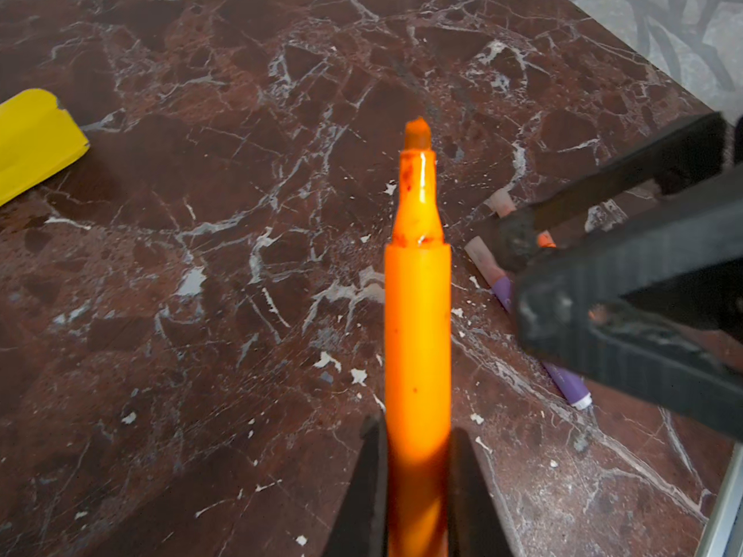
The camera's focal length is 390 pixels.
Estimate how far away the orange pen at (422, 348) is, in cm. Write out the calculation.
Actual size ≈ 1.4 cm
Edges: (384, 348), (450, 348)
Size in pixels = 450 - 384 = 66 px
Depth = focal length × actual size / size in pixels = 390 × 1.4 / 66 = 8.3 cm
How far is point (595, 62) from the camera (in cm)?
47.7
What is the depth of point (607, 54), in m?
0.491
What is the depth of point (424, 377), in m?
0.082
